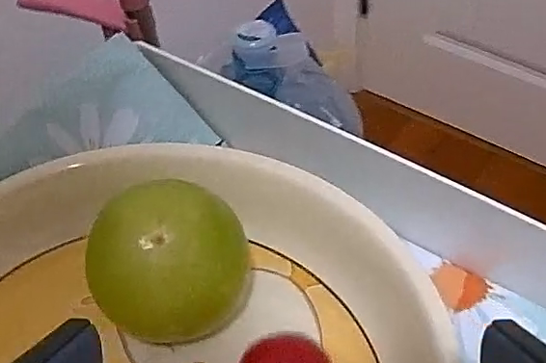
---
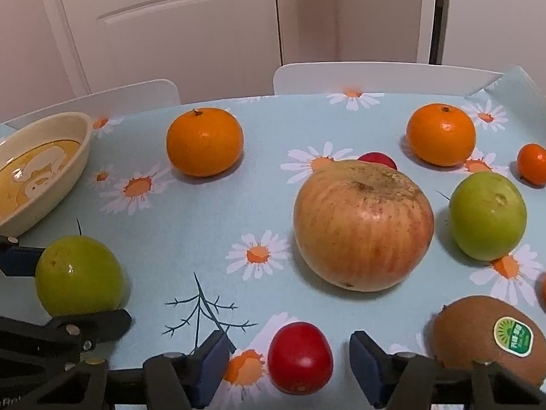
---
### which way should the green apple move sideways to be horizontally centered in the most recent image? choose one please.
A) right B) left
B) left

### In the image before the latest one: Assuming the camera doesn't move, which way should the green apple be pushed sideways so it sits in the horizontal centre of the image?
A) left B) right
B) right

